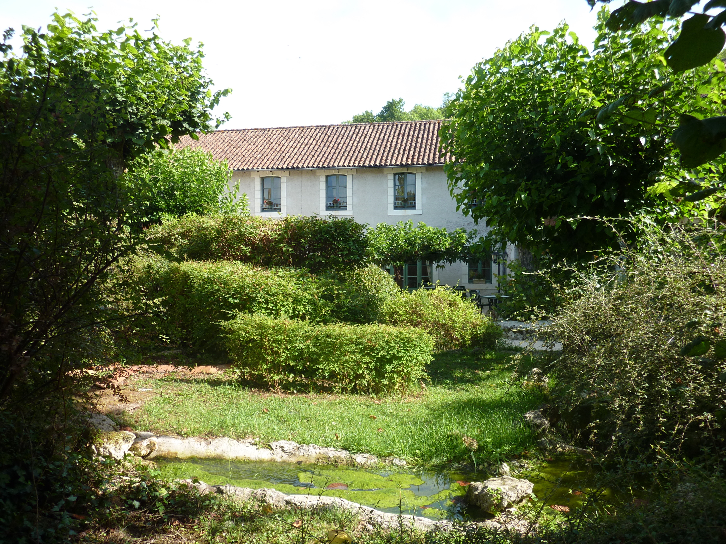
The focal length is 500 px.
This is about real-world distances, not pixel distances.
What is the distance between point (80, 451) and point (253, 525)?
1280 mm

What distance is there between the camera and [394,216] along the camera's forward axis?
21609 millimetres

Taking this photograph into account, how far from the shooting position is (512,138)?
7195 mm

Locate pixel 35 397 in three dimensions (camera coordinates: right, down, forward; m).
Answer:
(-1.87, 0.72, 2.86)

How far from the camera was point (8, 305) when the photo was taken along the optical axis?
2.64m

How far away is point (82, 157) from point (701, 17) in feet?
9.56

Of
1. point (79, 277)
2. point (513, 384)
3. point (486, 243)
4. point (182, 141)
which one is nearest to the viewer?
point (79, 277)

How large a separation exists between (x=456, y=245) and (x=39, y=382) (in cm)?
1772

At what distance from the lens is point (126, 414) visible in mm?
5500

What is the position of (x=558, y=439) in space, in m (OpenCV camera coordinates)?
(1.97, 1.69, 5.05)

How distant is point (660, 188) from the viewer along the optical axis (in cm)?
262

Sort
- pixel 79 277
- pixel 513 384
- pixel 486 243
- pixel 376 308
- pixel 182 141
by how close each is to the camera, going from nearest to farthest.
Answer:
pixel 79 277 < pixel 513 384 < pixel 486 243 < pixel 376 308 < pixel 182 141

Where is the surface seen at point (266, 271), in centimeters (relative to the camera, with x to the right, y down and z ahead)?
(-178, -1, 923)

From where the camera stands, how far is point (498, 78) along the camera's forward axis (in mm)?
7527

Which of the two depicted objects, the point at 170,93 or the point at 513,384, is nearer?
the point at 513,384

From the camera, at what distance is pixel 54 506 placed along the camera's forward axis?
9.04 feet

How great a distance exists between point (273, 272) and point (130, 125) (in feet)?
11.2

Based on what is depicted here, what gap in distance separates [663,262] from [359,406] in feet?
12.2

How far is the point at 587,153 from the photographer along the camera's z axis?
6.55 metres

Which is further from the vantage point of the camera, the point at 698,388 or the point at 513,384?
the point at 513,384

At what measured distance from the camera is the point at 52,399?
2.92m

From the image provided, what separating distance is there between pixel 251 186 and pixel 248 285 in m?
14.9

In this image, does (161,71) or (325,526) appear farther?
(161,71)
